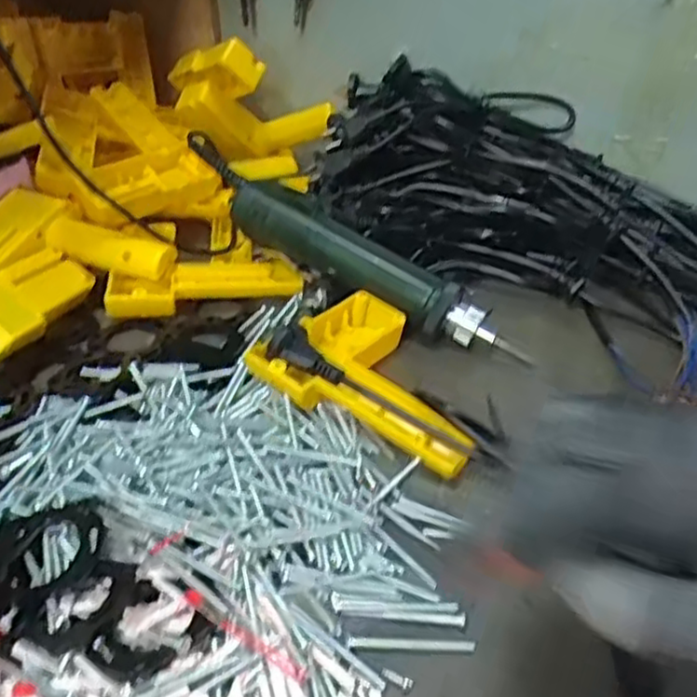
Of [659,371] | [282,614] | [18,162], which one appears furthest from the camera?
[18,162]

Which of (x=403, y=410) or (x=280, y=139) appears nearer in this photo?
(x=403, y=410)

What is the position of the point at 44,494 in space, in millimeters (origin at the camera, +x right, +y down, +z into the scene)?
(-157, 75, 365)

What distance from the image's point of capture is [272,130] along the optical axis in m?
0.725

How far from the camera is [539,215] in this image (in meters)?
0.584

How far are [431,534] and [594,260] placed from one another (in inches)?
12.43

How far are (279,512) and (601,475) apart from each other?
201 millimetres

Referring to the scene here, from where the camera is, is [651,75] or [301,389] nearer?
[301,389]

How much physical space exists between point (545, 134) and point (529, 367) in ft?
0.883

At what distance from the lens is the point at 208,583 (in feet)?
1.070

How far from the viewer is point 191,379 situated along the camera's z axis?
0.467m

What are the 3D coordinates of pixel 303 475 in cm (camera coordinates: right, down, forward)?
(-2.5, 7.0, 39.0)

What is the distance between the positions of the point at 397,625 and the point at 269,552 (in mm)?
70

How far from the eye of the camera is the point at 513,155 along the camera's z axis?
0.616 m

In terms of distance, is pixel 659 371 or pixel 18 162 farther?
pixel 18 162

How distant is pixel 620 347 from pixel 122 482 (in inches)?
13.62

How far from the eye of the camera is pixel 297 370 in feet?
1.415

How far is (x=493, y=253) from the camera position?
0.570m

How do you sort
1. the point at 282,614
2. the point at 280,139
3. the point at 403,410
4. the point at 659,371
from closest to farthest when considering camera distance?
the point at 282,614, the point at 403,410, the point at 659,371, the point at 280,139

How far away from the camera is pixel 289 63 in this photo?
0.753 meters

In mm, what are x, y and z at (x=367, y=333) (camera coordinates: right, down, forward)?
(14, -11, 517)

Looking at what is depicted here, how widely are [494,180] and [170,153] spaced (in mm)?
285

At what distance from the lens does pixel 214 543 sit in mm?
347
